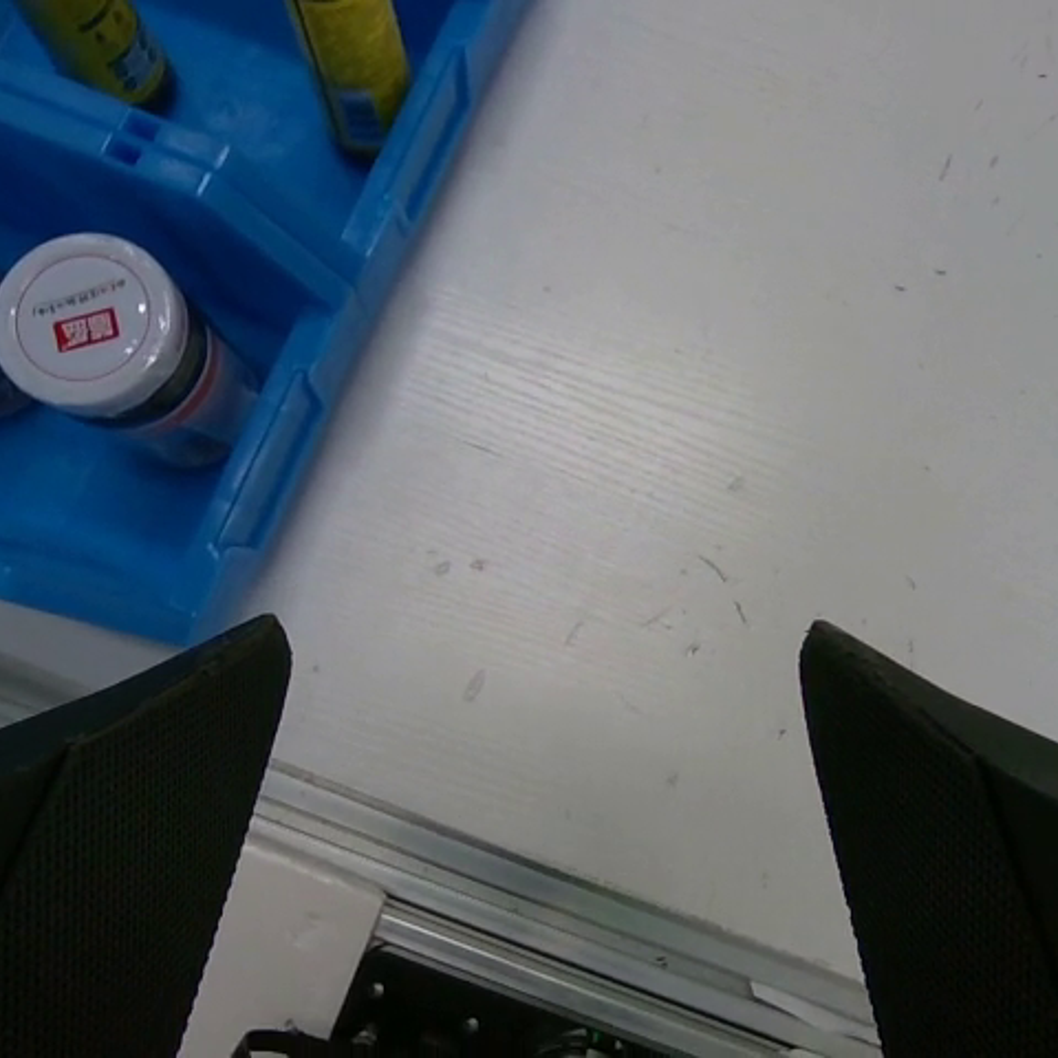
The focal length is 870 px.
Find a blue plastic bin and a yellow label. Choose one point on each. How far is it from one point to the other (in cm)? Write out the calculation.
Blue plastic bin: pixel (285, 236), depth ≈ 29.8 cm
Yellow label: pixel (349, 34), depth ≈ 31.5 cm
Difference across the image ≈ 8.3 cm
Depth difference = 31.5 - 29.8 = 1.7 cm
Total distance = sqrt(difference across the image^2 + depth difference^2) = sqrt(8.3^2 + 1.7^2) = 8.5 cm
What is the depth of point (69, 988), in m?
0.09
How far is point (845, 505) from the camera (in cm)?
38.4
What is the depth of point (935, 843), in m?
0.09
